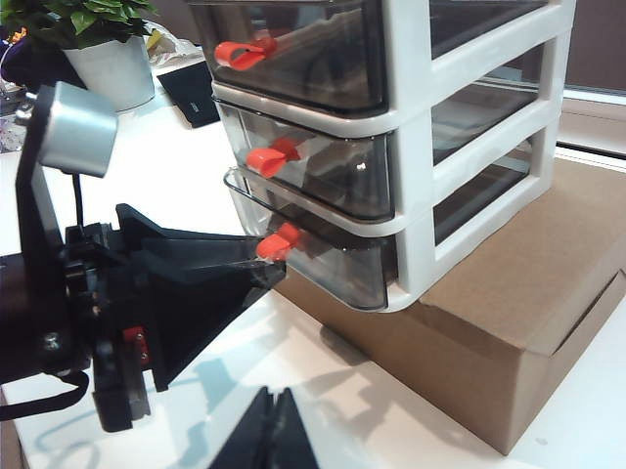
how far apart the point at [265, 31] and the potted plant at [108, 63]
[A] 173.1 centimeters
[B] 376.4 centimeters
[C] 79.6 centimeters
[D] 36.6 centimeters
[C]
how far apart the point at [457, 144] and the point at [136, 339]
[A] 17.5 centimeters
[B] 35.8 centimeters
[A]
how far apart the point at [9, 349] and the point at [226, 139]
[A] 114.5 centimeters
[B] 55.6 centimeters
[B]
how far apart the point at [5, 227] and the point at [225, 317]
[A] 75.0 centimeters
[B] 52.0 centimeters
[B]
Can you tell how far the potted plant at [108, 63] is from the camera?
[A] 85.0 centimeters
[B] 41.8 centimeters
[A]
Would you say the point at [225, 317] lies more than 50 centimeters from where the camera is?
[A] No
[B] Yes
[A]
